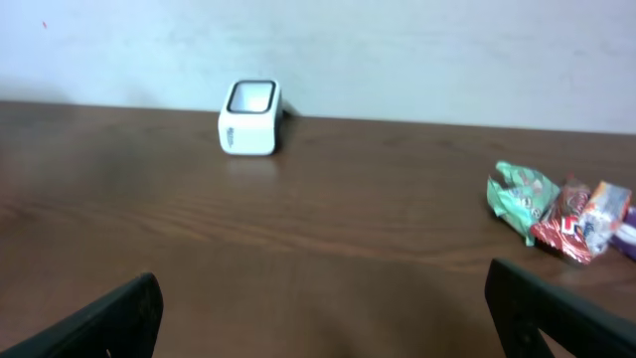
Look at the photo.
<question>Checking alignment with the white barcode scanner: does the arm go left or right?</question>
<answer>left</answer>
<question>Checking alignment with the green packet located at [520, 202]: does the arm go left or right?</question>
<answer>right</answer>
<question>Checking alignment with the purple packet located at [623, 239]: does the arm go left or right?</question>
<answer>right</answer>
<question>Suppose you drive the end effector forward by 30 centimetres. Would you still come up short of the purple packet located at [623, 239]? Answer yes or no.</question>
<answer>no</answer>
